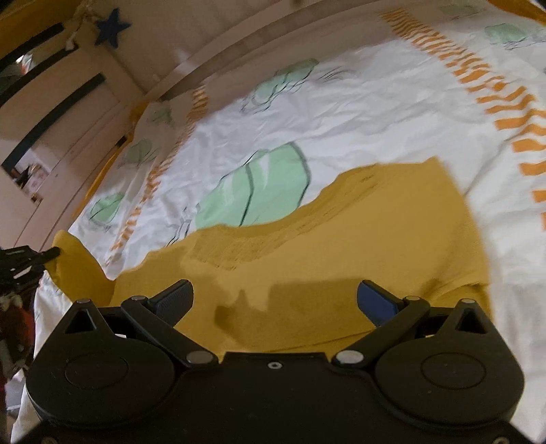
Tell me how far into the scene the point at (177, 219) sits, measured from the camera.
about 45.1 cm
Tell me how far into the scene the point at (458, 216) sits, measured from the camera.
about 16.4 cm
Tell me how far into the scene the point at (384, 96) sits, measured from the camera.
about 32.6 cm
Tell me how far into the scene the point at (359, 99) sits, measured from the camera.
about 35.4 cm
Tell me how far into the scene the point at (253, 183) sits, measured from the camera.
about 36.8 cm
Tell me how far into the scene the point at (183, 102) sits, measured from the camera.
about 94.1 cm
